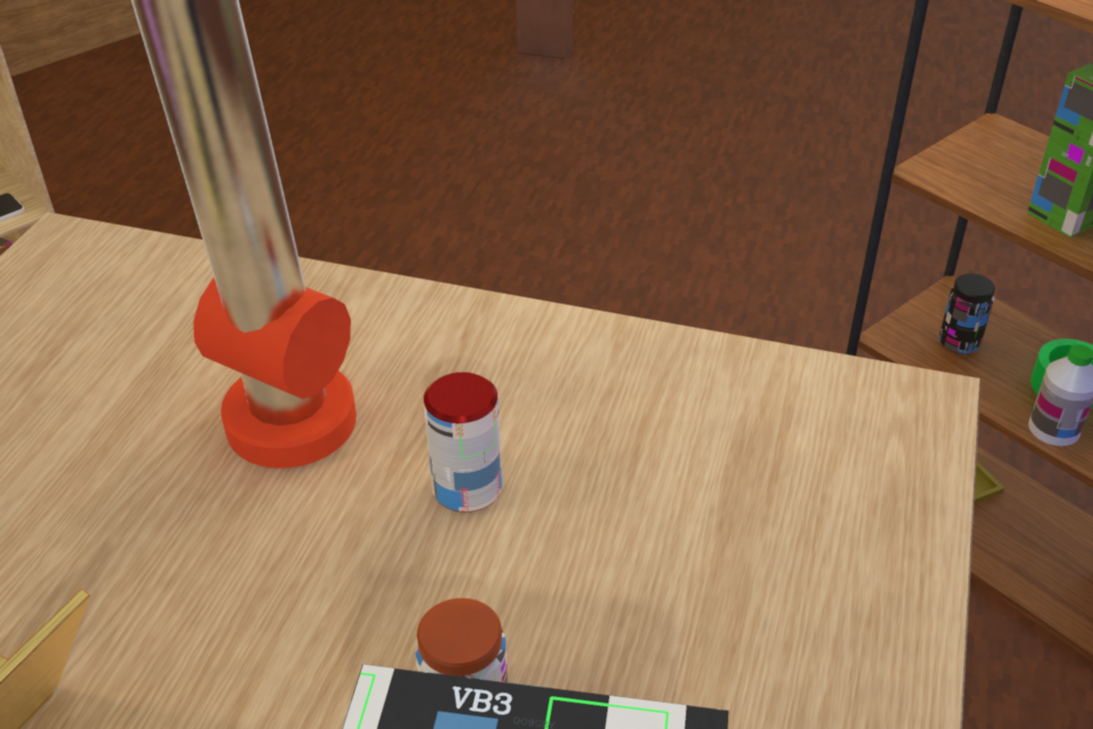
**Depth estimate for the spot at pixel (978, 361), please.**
Approximately 1.87 m.

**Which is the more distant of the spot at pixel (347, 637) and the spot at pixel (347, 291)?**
The spot at pixel (347, 291), it's more distant.

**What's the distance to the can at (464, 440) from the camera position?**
Close to 1.09 m.

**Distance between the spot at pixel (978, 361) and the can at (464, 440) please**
I get 1.07 m.

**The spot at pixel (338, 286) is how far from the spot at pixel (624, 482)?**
Just about 0.44 m.

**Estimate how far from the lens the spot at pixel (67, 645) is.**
The camera is 0.91 m from the spot at pixel (67, 645).

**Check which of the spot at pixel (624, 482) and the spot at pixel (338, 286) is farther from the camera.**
That would be the spot at pixel (338, 286).

